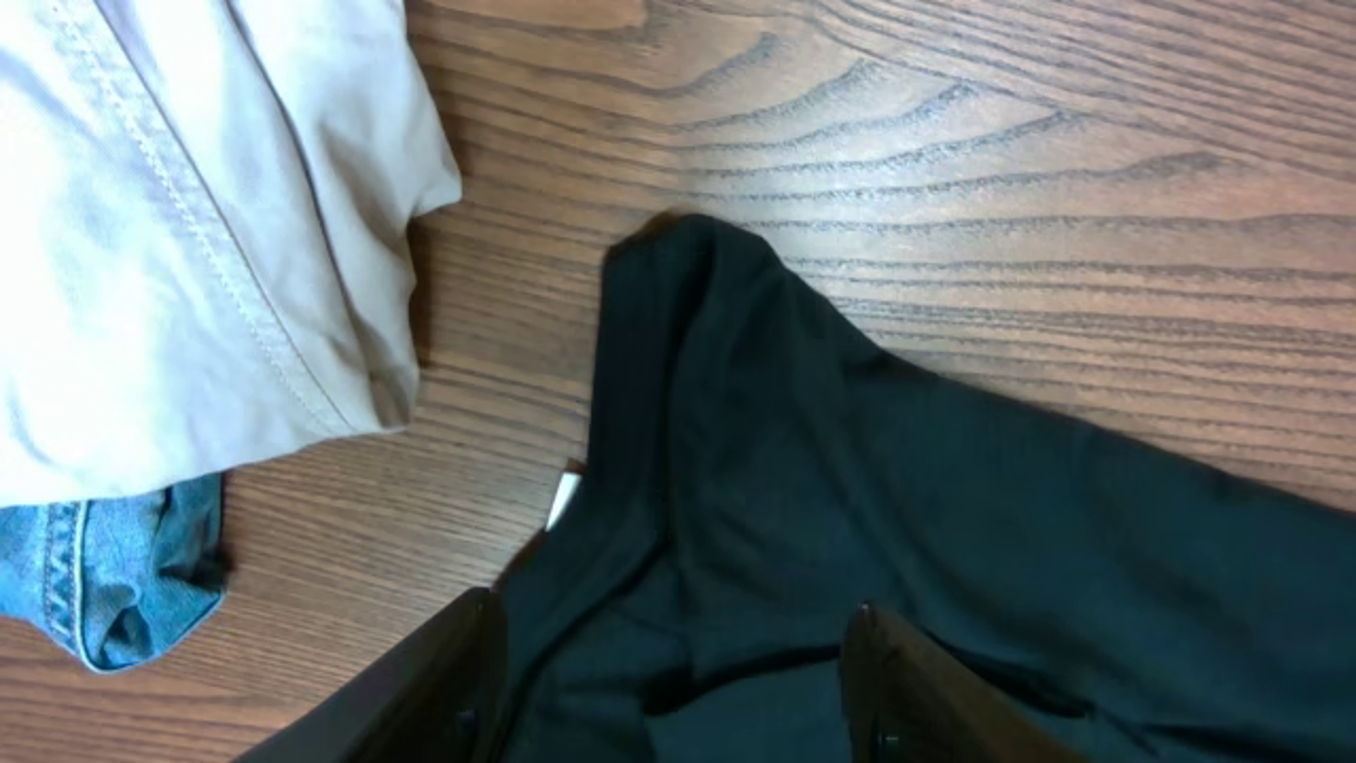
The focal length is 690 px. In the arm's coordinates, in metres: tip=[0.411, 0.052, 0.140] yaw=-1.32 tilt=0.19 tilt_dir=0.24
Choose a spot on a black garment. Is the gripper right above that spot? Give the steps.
Black garment: pixel (816, 480)
Spot straight below the gripper: (676, 370)
Offset right in the picture ≈ 0.051 m
Offset up in the picture ≈ -0.039 m
Picture right, in the arm's axes = (cos(yaw), sin(yaw)) = (cos(-1.32), sin(-1.32)) = (0.248, -0.969)
Picture up, in the arm's axes = (-sin(yaw), cos(yaw)) = (0.969, 0.248)
Move = offset right × picture right + offset up × picture up = 0.051 × (0.248, -0.969) + (-0.039) × (0.969, 0.248) = (-0.025, -0.059) m
Target = tip + move = (0.411, 0.052) + (-0.025, -0.059) = (0.386, -0.007) m
Distance to move = √((-0.025)² + (-0.059)²) = 0.064 m
Lined up (within 0.02 m)? 0.064 ≥ 0.02, so no
